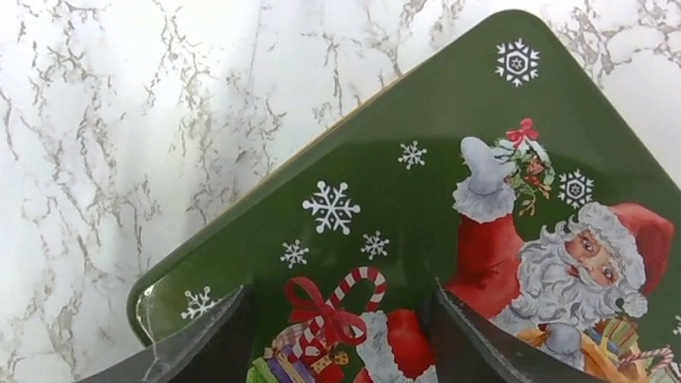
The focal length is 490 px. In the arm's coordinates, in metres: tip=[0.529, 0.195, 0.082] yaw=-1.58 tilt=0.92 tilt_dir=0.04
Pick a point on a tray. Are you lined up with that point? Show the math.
Tray: at (487, 178)
Where the gripper would land if lowered vertically: (341, 302)
Gap right in the picture ~ 0.047 m
Gap up in the picture ~ 0.039 m
Picture right, in the arm's axes = (cos(yaw), sin(yaw)) = (cos(-1.58), sin(-1.58)) = (-0.009, -1.000)
Picture up, in the arm's axes = (-sin(yaw), cos(yaw)) = (1.000, -0.009)
Move = gap right * picture right + gap up * picture up = 0.047 * (-0.009, -1.000) + 0.039 * (1.000, -0.009) = (0.039, -0.047) m
Goal = tip + move = (0.529, 0.195) + (0.039, -0.047) = (0.568, 0.148) m
Length of the move = sqrt(0.039**2 + (-0.047)**2) = 0.061 m
Lined up (within 0.02 m)? 0.061 >= 0.02, so no
